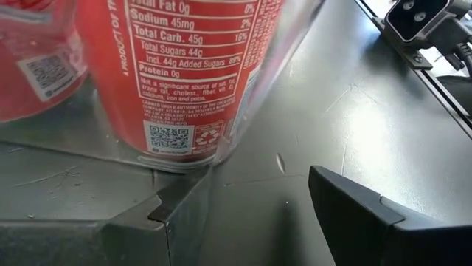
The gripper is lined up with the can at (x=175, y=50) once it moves 3 cm to the left and 5 cm up.
